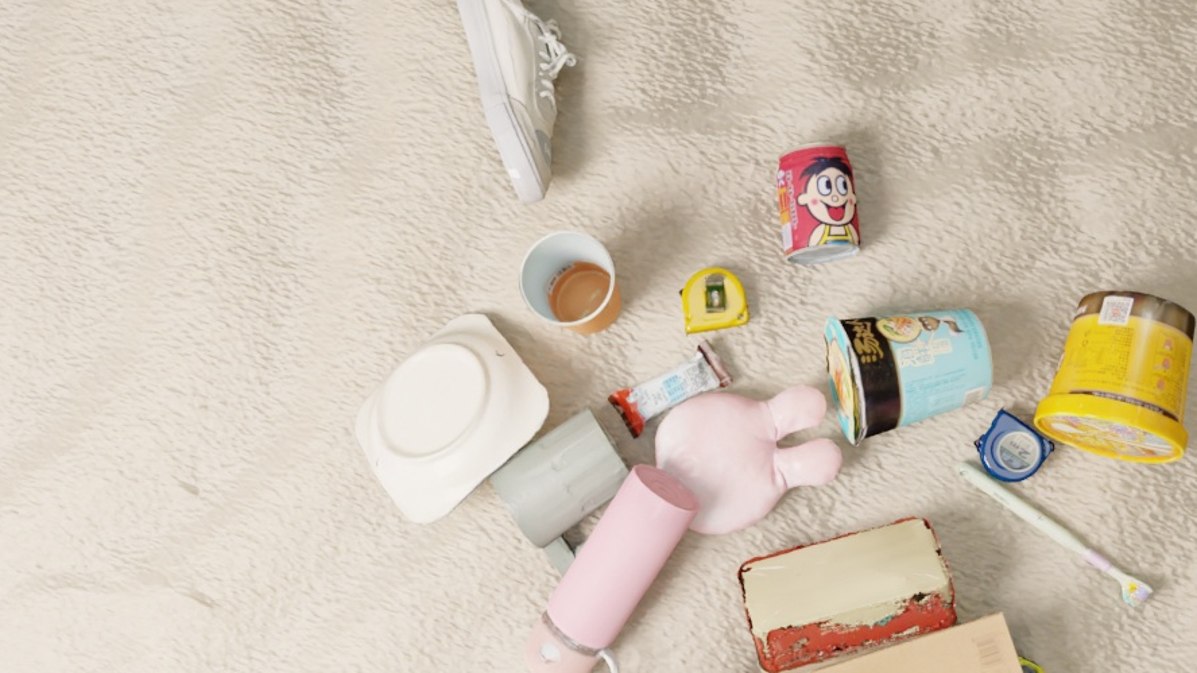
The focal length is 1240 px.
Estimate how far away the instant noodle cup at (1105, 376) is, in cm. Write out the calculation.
Opposite edges: (1115, 290), (1115, 459)
Actual span ≈ 13.8 cm
Span in the image = 459 - 290 = 169 px
Distance from the camera = focal length × actual span / span in the image = 1240 × 13.8 / 169 = 101.3 cm
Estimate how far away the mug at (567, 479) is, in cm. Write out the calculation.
Opposite edges: (517, 528), (626, 429)
Actual span ≈ 12.7 cm
Span in the image = √((626 - 517)² + (528 - 429)²) = 147 px
Distance from the camera = focal length × actual span / span in the image = 1240 × 12.7 / 147 = 107.1 cm
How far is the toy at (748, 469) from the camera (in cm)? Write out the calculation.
Opposite edges: (654, 457), (842, 457)
Actual span ≈ 16.1 cm
Span in the image = 842 - 654 = 188 px
Distance from the camera = focal length × actual span / span in the image = 1240 × 16.1 / 188 = 106.2 cm
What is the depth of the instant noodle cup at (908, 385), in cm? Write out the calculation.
Opposite edges: (828, 376), (992, 376)
Actual span ≈ 13.8 cm
Span in the image = 992 - 828 = 164 px
Distance from the camera = focal length × actual span / span in the image = 1240 × 13.8 / 164 = 104.3 cm
